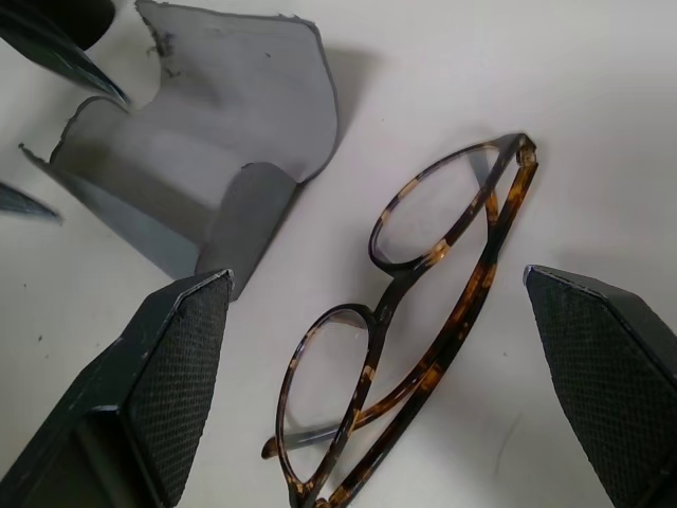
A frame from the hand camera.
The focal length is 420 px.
further back: the point at x=476, y=449 or the point at x=176, y=309:
point at x=476, y=449
further back: the point at x=461, y=374 or the point at x=176, y=452:
point at x=461, y=374
further back: the point at x=213, y=342 or the point at x=99, y=87:
point at x=99, y=87
the point at x=354, y=258 camera distance (inches):
6.0
est. distance the point at x=461, y=374 to the point at x=176, y=452 (inches):
3.3
3D dist the point at x=176, y=309 to the point at x=213, y=342 (inches):
0.7
range the point at x=354, y=258 to the point at x=476, y=449 (inches):
2.8
